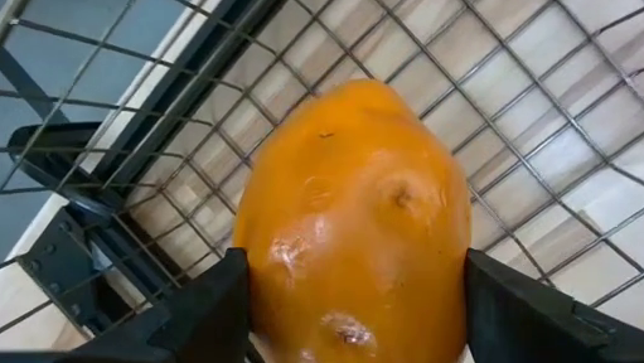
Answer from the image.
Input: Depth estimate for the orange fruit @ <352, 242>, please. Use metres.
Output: About 0.086 m
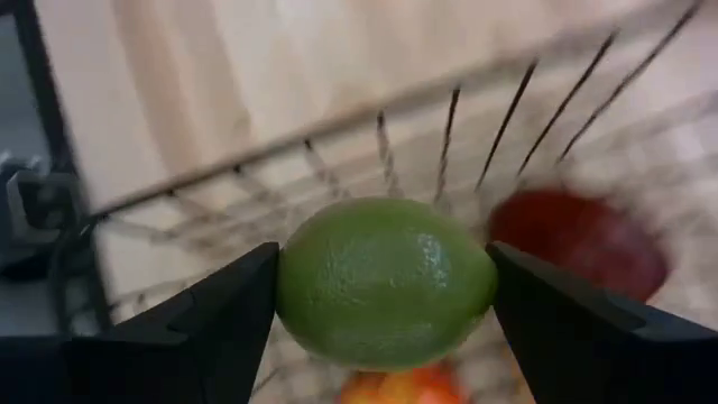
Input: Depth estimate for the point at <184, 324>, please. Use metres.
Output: About 0.061 m
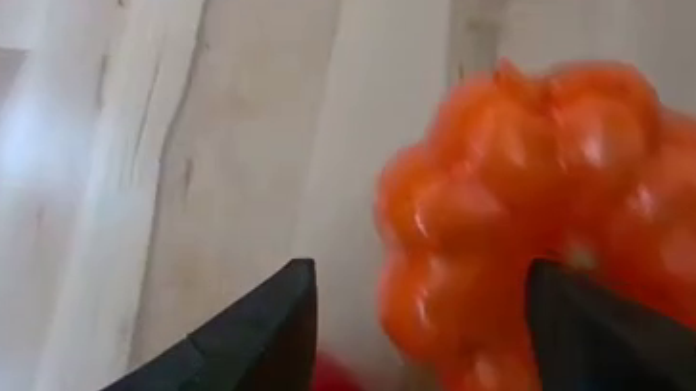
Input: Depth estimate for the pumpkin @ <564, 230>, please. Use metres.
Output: About 0.114 m
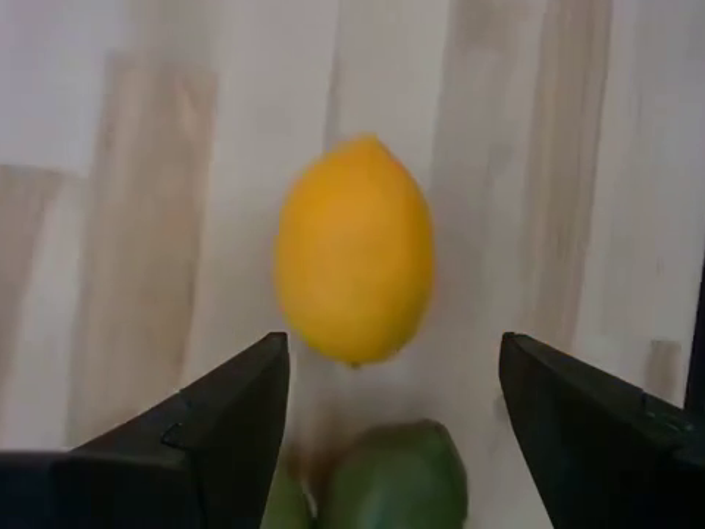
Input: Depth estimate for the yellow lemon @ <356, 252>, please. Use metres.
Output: About 0.144 m
